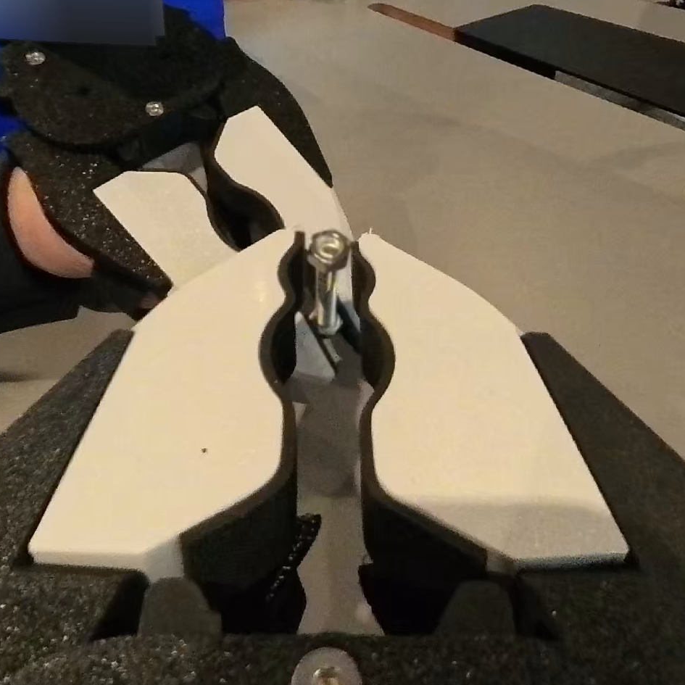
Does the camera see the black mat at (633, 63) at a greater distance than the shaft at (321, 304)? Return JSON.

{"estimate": true}

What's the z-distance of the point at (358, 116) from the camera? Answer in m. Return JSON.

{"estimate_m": 0.380}

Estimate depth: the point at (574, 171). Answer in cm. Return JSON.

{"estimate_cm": 30.8}

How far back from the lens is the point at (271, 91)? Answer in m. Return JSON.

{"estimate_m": 0.200}

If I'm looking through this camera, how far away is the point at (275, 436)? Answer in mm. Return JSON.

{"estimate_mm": 77}

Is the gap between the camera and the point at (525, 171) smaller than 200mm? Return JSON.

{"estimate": false}

